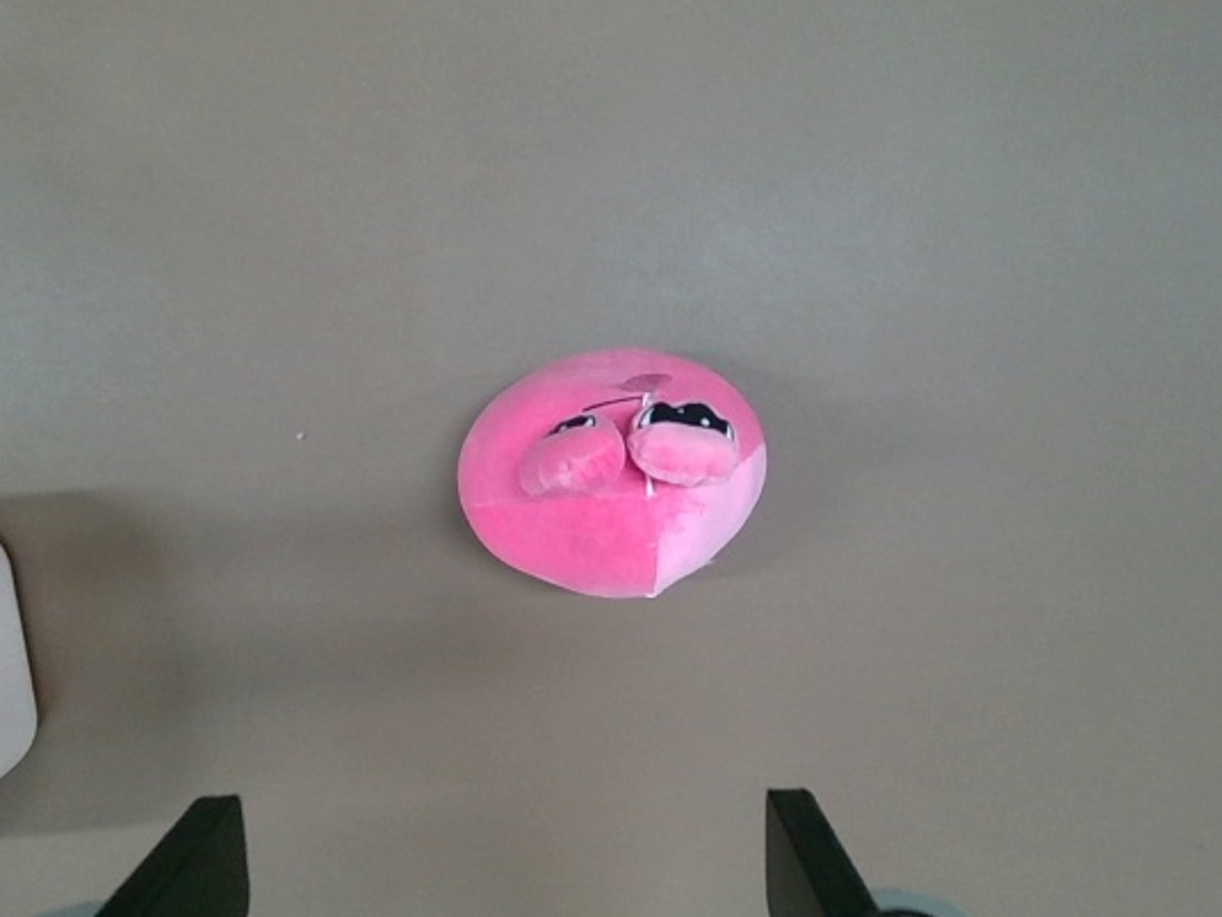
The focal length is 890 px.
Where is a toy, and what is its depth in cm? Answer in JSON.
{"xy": [616, 498], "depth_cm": 47.1}
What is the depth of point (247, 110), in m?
0.594
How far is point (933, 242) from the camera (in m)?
0.599
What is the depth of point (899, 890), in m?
0.667
